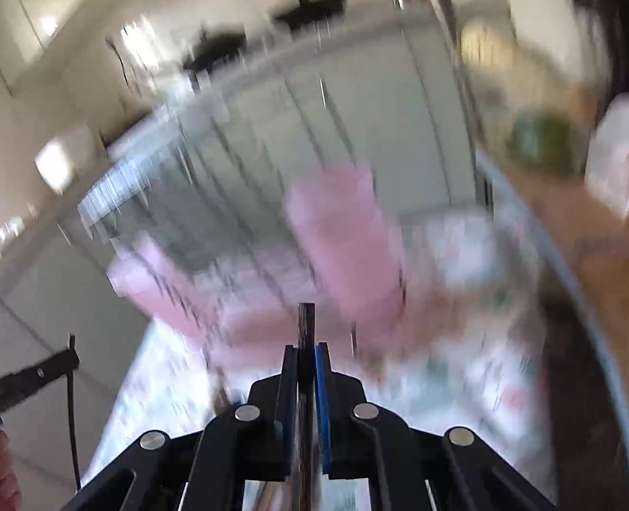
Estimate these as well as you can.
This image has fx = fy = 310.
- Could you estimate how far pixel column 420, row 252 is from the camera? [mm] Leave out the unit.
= 337
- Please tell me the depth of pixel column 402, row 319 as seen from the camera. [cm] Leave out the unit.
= 25.5
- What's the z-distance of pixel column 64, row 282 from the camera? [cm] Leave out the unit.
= 76.0
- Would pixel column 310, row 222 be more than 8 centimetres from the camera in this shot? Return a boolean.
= true
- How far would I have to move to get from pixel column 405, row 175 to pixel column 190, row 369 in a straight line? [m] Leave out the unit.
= 0.921
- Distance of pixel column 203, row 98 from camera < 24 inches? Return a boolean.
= false
